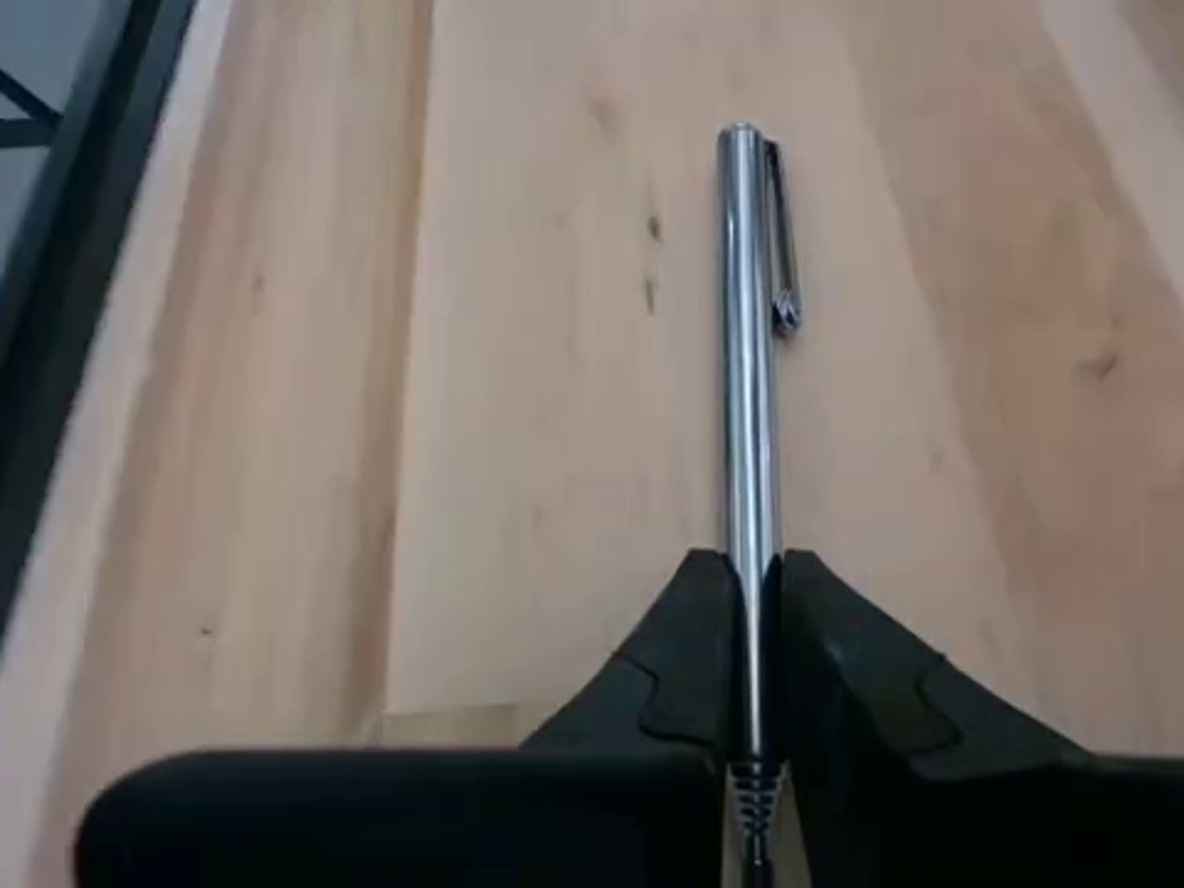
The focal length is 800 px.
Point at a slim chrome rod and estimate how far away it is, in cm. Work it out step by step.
Pixel: (756, 230)
Endpoints: (756, 129), (770, 819)
Apparent size = sqrt((770 - 756)^2 + (819 - 129)^2) = 690 px
True size ≈ 8.9 cm
Depth = focal length * true size / apparent size = 800 * 8.9 / 690 = 10.3 cm
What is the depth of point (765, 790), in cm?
8.4
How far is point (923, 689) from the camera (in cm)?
6.8
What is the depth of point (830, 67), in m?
0.125
